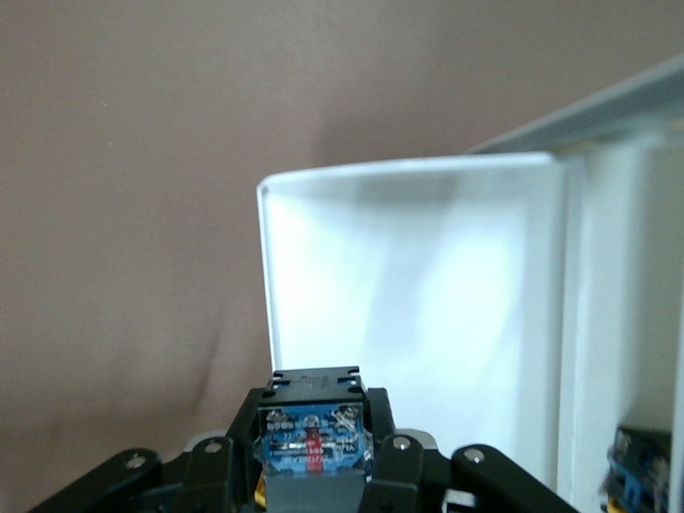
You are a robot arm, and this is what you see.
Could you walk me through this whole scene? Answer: A black gripper with a blue circuit board in its middle reaches in from the bottom of the view. Behind it is a glossy white panel with rounded corners, joined to another white surface on the right. The rest of the background is a plain brownish surface.
The point at [313, 441] from the spot at pixel [577, 223], distance? Answer: 0.215 m
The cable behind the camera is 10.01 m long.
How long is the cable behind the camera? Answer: The cable is 10.01 m long.
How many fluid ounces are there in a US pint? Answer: There are 16 US fluid ounces in a US pint.
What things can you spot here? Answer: I can spot a black gripper with a blue circuit board, white panels, a brownish background surface and a dark object with some blue at the lower right.
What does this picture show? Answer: It shows a black robotic gripper with exposed electronics in front of a shiny white panel and a plain brownish background.
Which one is less deep in the scene, the spot at pixel [668, 344] or the spot at pixel [437, 471]? Answer: the spot at pixel [437, 471]
